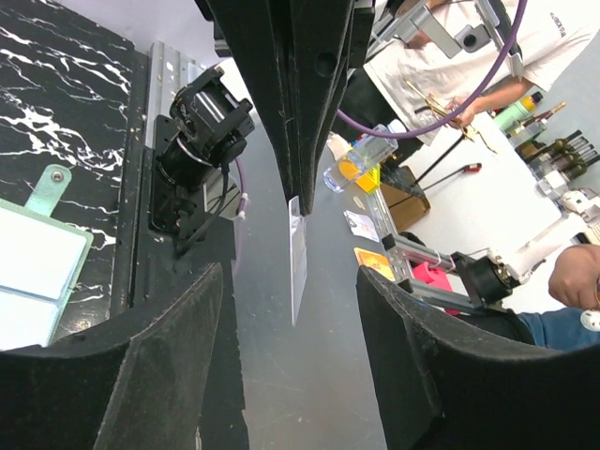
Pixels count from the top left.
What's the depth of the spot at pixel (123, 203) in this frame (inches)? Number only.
16.4
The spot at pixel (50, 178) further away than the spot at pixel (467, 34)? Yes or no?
No
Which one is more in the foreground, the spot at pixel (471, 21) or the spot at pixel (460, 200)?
spot at pixel (471, 21)
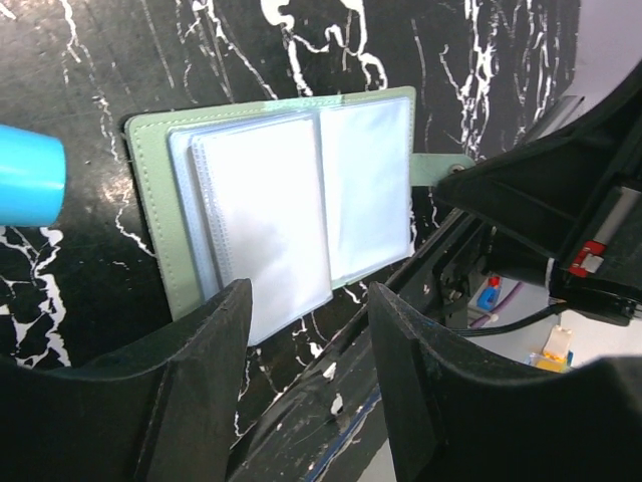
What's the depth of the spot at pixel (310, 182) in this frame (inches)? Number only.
7.2
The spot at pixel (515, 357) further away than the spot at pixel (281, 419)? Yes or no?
Yes
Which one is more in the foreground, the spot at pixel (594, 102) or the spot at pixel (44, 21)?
spot at pixel (44, 21)
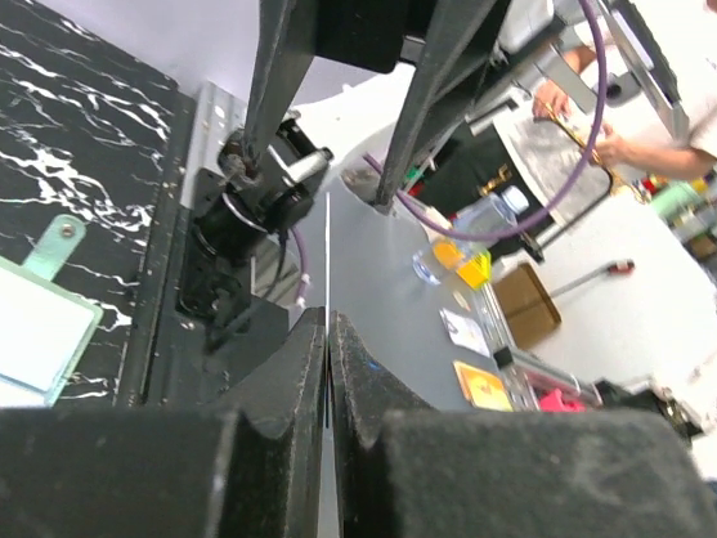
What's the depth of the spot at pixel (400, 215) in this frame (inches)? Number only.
33.3
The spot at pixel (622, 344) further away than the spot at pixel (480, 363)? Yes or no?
Yes
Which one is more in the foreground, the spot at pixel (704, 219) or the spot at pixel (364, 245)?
spot at pixel (364, 245)
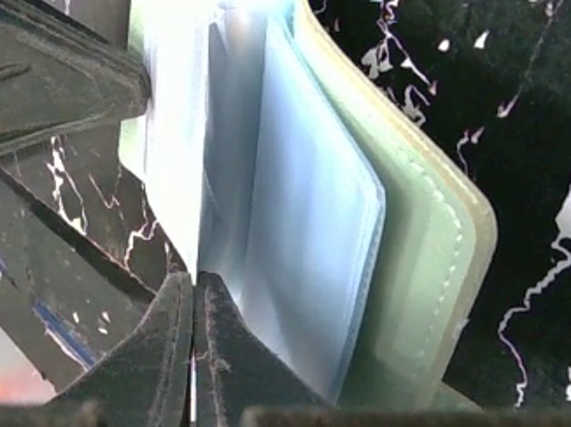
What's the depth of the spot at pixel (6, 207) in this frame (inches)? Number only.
14.5
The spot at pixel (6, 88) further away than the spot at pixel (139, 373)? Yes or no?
Yes
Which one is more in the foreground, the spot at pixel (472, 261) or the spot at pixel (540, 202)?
spot at pixel (472, 261)
